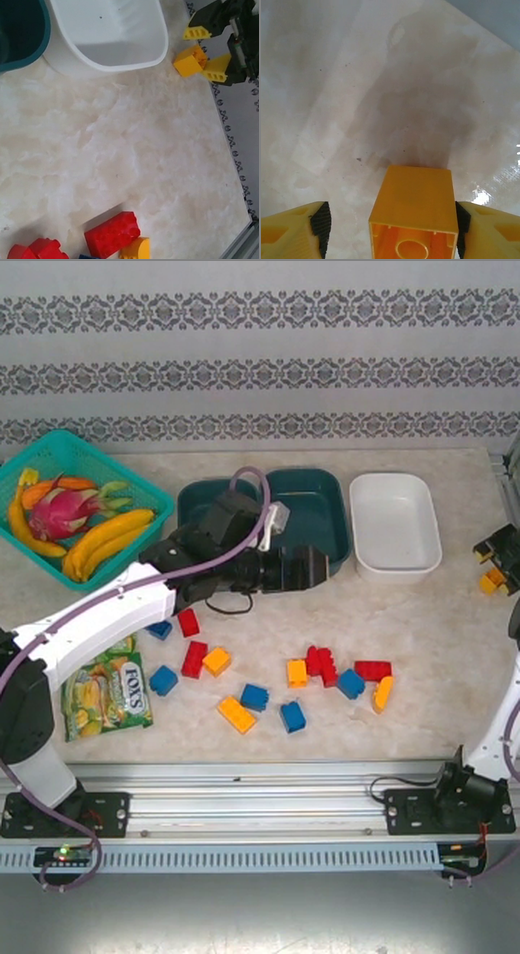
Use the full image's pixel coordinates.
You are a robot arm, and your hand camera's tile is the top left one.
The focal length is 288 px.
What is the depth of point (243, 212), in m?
0.561
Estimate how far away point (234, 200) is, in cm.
54.6
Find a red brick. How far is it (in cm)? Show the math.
Location: (111, 234)
Edges: (89, 248), (137, 221)
Apparent span = sqrt((137 - 89)^2 + (248 - 221)^2) = 55 px
Actual span ≈ 6.5 cm
Distance = focal length * actual span / apparent span = 288 * 6.5 / 55 = 34.0 cm
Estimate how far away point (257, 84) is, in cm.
56.6
